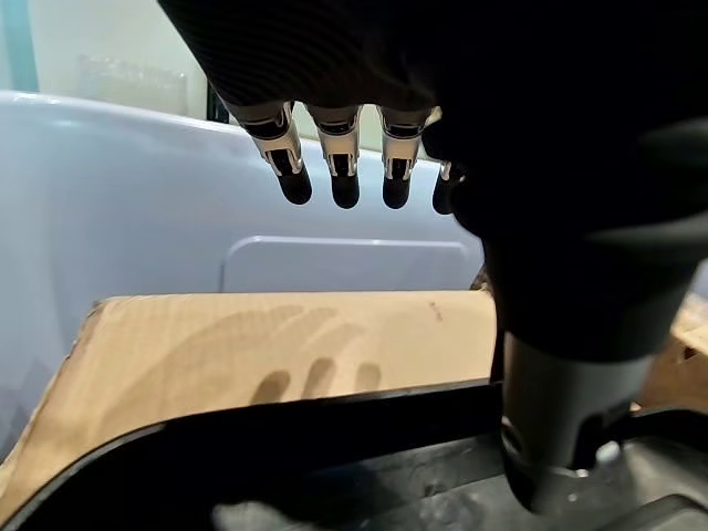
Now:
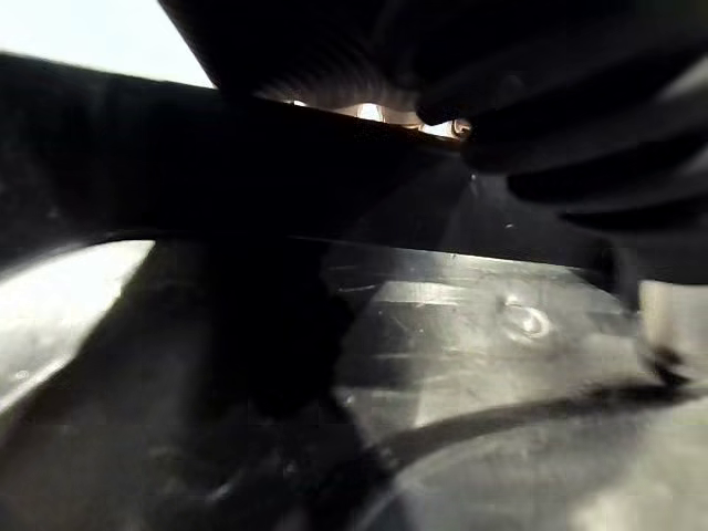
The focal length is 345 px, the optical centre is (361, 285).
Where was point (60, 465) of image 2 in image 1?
out of view
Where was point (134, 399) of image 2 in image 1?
out of view
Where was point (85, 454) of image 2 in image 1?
out of view
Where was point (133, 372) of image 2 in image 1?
out of view
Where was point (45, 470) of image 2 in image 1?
out of view
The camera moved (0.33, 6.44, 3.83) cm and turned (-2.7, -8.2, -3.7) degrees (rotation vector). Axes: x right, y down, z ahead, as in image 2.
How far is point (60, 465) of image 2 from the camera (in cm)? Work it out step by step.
Match in image 1: out of view, so can't triangulate
Estimated depth ≈ 7.5 cm
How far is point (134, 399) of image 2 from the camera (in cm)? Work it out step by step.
Match in image 1: out of view, so can't triangulate
Estimated depth ≈ 9.1 cm
